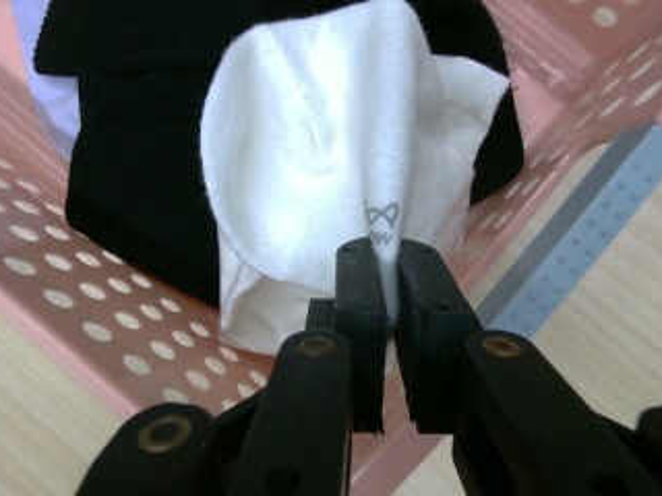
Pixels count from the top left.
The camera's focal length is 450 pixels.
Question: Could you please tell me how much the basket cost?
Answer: I'm afraid I can't tell the basket's price from the photo.

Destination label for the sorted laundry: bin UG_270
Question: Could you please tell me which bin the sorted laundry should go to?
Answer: The sorted laundry should go to bin UG_270.

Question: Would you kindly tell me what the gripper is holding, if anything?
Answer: A piece of white fabric.

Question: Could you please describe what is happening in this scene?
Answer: A black gripper has its jaws closed on a piece of white fabric with a small grey print, above a pink basket with holes in its sides. Black fabric and a bit of pale lavender material are also in the basket. The basket rests on a light wood-look surface, with a blue-grey strip on the right.

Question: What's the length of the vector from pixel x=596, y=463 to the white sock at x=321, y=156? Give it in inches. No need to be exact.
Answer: 4 inches.

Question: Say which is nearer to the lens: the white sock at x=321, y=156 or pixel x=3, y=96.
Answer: The white sock at x=321, y=156.

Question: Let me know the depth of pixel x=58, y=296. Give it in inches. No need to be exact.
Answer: 5 inches.

